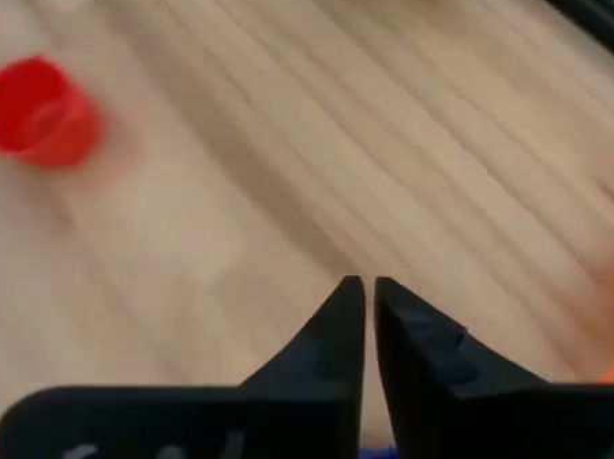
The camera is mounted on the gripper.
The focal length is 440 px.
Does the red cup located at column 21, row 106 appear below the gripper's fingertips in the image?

no

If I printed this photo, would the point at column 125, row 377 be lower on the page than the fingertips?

yes

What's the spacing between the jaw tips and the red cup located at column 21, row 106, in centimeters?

35.1

